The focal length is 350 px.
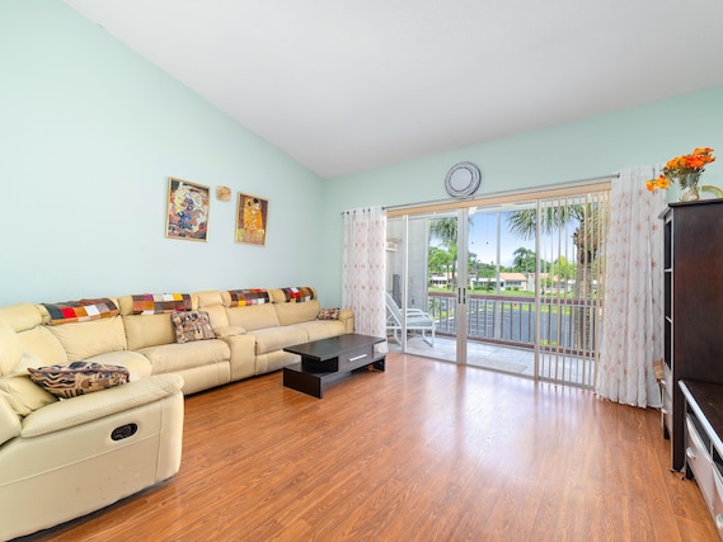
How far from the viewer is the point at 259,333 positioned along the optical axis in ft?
13.1

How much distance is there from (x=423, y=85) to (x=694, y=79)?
7.12ft

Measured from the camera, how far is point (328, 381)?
3505mm

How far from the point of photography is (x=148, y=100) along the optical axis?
370 centimetres

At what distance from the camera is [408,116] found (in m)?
3.84

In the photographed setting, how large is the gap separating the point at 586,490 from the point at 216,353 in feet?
10.1

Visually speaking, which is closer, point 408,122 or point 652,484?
point 652,484

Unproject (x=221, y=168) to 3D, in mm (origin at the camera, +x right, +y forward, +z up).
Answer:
(-1741, 4355, 1279)

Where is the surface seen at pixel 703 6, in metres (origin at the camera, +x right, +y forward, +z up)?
(2.23, 2.29, 1.72)

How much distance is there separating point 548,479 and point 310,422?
1658 millimetres

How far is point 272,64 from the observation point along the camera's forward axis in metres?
3.40

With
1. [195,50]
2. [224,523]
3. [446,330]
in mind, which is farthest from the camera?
[446,330]

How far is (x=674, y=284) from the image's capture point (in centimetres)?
212

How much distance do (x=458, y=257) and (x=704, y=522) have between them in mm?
3041

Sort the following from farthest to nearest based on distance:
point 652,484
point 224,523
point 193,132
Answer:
1. point 193,132
2. point 652,484
3. point 224,523

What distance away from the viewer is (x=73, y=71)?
320 cm

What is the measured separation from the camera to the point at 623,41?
2.57 m

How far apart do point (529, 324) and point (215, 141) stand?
4.60m

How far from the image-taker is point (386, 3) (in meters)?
2.55

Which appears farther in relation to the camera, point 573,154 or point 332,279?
point 332,279

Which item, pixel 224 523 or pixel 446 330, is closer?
pixel 224 523

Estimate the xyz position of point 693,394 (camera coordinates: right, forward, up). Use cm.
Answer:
(178, 188, -66)

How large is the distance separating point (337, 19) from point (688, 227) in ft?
9.28
